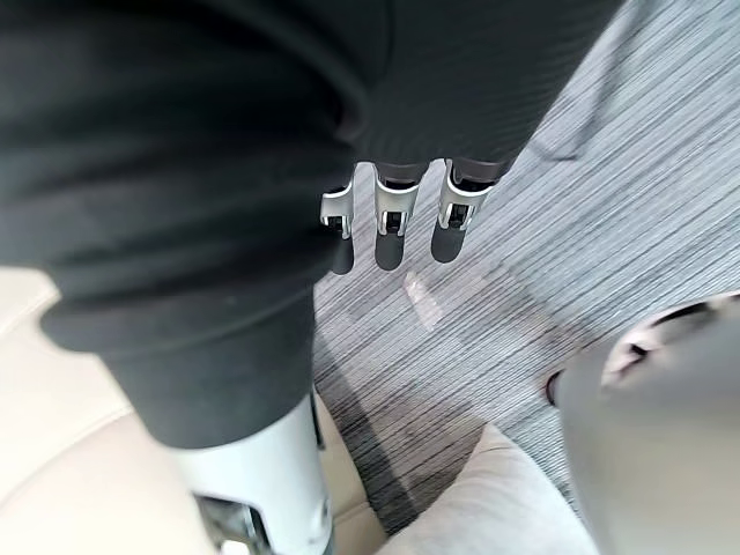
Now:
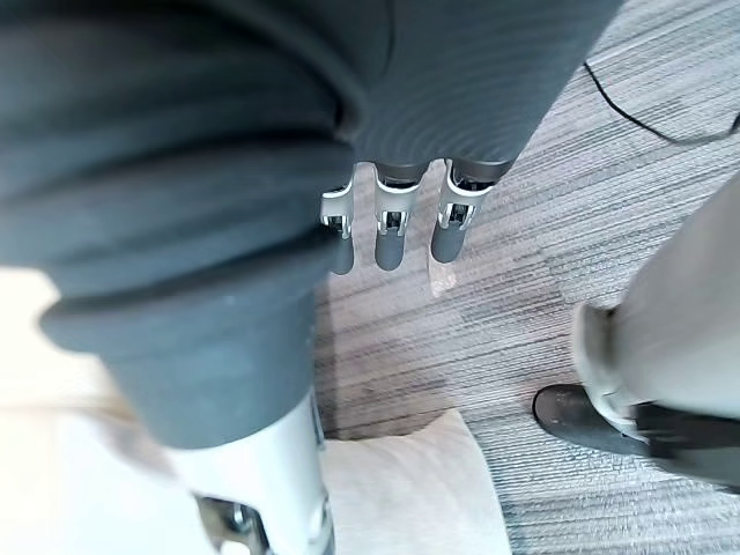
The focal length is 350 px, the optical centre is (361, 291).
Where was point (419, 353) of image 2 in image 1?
[437, 385]
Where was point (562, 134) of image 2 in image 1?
hidden
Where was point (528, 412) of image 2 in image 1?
[548, 404]
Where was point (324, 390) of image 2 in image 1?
[369, 448]
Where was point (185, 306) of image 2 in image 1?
on the gripper
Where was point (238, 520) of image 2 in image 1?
on the gripper
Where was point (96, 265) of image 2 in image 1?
on the gripper
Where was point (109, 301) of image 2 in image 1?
on the gripper
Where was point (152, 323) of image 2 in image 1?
on the gripper
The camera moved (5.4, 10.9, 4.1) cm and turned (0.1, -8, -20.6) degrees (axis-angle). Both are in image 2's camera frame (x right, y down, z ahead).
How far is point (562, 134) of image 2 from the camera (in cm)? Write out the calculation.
Match in image 1: hidden, so can't triangulate
Estimated depth ≈ 52.1 cm
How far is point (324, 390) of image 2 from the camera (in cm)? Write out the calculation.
Match in image 1: (369, 448)
Lens distortion: small
Without the rotation = (369, 448) rotated by (-0.1, 8, 20.6) degrees = (361, 450)
Disparity in y = 450 − 390 = 60 px
Pixels from centre = 450 − 291 = 159 px
Depth = (focal length × move down − pixels from centre × move ahead) / disparity = (350 × 10.9 − 159 × 4.1) / 60 = (3815 − 651.9) / 60 = 3163.1 / 60 = 52.7 cm
